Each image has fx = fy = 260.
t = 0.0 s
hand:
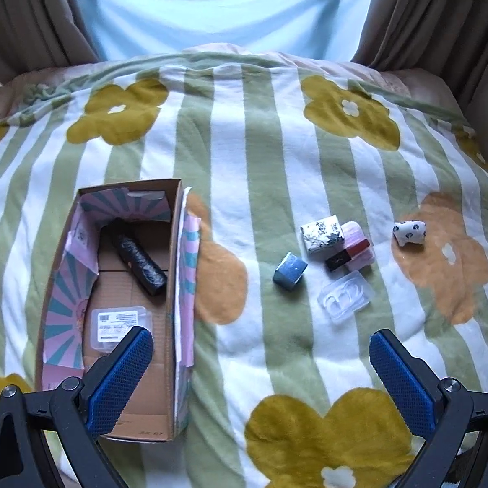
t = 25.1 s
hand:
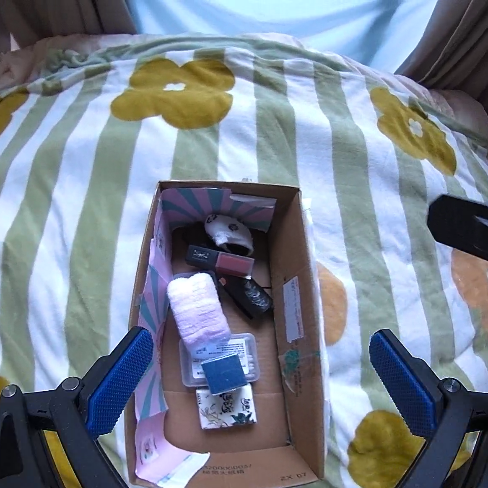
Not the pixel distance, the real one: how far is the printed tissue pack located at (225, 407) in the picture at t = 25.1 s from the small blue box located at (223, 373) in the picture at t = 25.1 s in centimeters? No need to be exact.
That's roughly 6cm.

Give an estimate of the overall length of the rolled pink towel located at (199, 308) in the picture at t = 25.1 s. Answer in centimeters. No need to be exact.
around 7cm

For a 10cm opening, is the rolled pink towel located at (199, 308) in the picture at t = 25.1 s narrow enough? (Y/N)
Y.

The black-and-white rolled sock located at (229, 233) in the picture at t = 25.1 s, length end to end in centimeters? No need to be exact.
around 6cm

